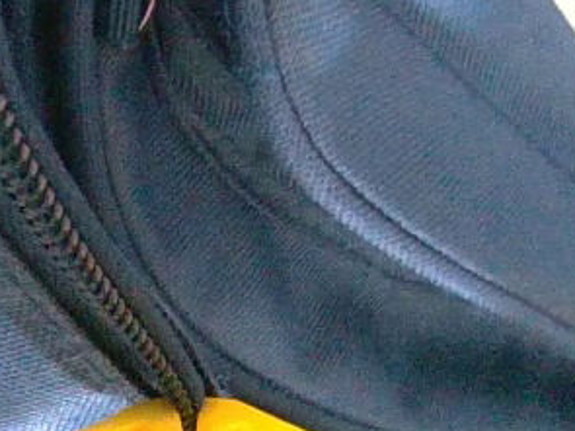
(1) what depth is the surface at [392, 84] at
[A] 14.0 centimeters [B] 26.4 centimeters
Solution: [A] 14.0 centimeters
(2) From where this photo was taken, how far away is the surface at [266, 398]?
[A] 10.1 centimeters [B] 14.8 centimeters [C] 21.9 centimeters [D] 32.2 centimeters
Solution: [B] 14.8 centimeters
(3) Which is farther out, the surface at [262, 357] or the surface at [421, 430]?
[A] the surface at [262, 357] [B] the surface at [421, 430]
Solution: [B] the surface at [421, 430]
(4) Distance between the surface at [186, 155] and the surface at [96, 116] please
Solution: 1.9 centimeters.
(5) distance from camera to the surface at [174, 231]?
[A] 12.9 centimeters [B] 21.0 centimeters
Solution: [A] 12.9 centimeters
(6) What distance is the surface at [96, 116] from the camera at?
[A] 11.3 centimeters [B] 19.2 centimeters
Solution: [A] 11.3 centimeters
